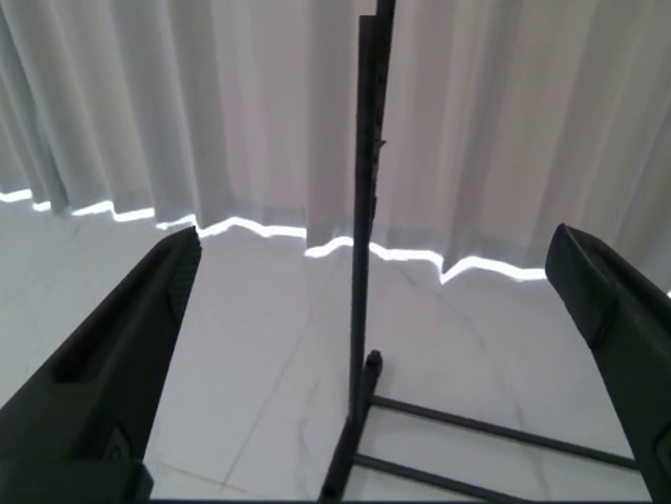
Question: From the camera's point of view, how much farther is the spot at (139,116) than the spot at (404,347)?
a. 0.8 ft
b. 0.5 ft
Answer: a.

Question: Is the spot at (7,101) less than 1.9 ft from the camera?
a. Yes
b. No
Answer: b.

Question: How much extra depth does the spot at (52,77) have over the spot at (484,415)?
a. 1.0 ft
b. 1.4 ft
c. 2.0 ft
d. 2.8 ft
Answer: b.

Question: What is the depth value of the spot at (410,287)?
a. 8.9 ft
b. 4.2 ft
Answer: b.

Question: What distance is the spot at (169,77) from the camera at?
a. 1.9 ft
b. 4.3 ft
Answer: b.

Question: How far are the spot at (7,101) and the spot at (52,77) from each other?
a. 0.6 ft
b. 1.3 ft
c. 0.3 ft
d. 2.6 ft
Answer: a.

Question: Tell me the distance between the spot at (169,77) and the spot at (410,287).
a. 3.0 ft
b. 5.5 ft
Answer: a.

